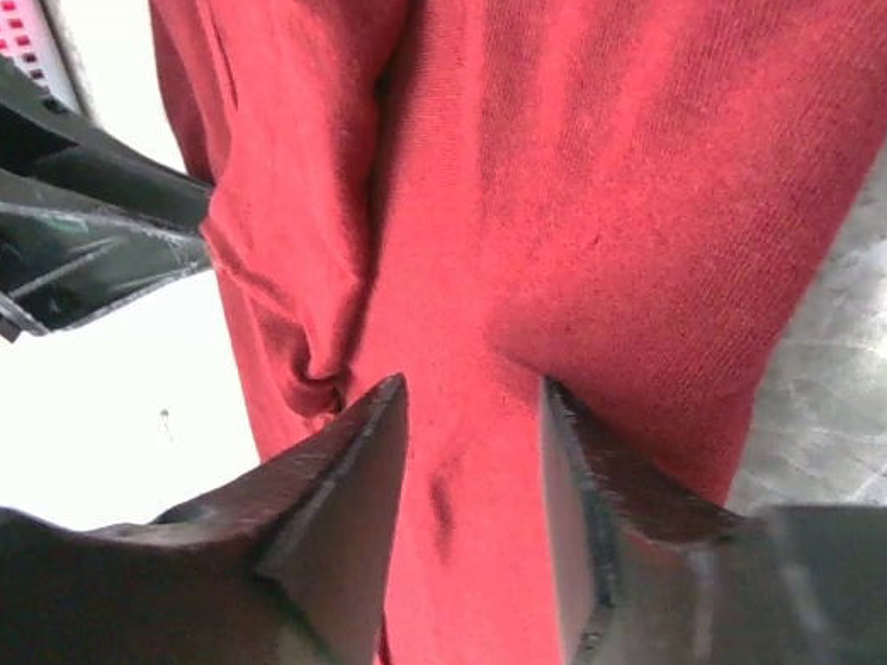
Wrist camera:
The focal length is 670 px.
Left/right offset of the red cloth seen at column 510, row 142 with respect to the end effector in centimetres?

0.8cm to the right

